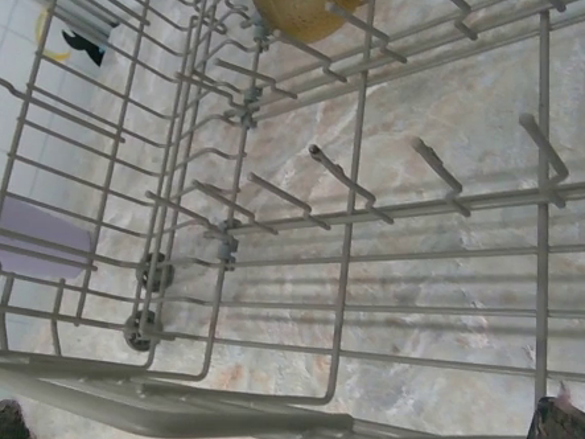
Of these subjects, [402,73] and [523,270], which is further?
[402,73]

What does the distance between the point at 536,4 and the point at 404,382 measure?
235 millimetres

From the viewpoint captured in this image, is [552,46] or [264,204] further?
[264,204]

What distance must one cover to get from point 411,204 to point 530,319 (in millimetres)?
96

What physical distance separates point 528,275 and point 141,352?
338 mm

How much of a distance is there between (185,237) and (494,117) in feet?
0.925

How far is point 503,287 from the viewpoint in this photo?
0.277 m

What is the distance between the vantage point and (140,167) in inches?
22.51

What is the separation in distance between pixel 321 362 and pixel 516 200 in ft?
0.507

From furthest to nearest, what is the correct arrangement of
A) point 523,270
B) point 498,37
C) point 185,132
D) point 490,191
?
point 185,132 → point 498,37 → point 490,191 → point 523,270

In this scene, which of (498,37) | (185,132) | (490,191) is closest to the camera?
(490,191)

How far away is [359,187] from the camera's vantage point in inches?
13.58

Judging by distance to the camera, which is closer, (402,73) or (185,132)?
(402,73)

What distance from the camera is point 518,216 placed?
0.285 metres

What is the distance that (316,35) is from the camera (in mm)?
354

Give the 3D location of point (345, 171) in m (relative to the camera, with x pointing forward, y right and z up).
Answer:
(0.376, 0.037, 0.034)

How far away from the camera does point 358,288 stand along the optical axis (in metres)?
0.336

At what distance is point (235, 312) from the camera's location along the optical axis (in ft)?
1.320

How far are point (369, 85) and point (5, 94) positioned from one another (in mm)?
549

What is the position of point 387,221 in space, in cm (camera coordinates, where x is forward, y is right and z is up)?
(33.2, 6.0, -0.1)

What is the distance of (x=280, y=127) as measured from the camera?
1.427 feet

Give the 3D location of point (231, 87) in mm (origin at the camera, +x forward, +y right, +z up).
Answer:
(462, -54, 117)

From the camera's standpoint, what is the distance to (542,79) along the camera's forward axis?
30.0 cm
